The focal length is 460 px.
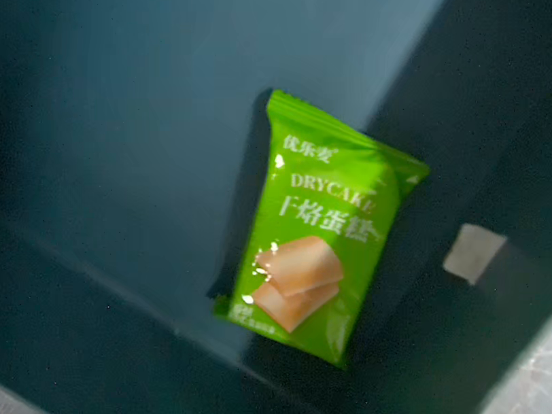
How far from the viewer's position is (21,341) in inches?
5.41

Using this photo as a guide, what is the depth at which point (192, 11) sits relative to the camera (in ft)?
0.478

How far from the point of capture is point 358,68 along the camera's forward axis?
0.145m

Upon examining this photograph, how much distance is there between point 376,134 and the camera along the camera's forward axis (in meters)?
0.151

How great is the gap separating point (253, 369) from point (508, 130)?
0.394 ft

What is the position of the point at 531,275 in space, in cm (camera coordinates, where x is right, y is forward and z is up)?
(5.4, 10.1, -1.4)

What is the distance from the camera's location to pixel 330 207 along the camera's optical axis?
0.144 meters

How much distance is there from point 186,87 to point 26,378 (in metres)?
0.097

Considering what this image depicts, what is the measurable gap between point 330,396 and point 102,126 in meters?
0.127

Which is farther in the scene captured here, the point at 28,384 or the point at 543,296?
the point at 28,384

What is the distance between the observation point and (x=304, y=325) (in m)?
0.157

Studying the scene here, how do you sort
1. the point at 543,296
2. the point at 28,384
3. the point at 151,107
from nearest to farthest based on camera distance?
the point at 543,296 < the point at 28,384 < the point at 151,107

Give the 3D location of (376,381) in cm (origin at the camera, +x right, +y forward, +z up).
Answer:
(3.2, 15.2, -5.3)

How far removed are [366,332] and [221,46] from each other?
0.355ft

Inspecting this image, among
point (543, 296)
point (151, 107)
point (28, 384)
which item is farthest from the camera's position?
point (151, 107)

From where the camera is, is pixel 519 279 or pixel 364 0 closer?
pixel 519 279

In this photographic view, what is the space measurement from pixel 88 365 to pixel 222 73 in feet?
0.324

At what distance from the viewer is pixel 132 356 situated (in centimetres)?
15.8

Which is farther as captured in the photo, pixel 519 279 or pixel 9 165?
pixel 9 165

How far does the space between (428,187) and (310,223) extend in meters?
0.042

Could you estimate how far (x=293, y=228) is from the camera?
14.8 cm

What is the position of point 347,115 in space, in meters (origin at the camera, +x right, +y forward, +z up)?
(0.023, 0.150, 0.028)

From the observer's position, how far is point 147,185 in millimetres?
164
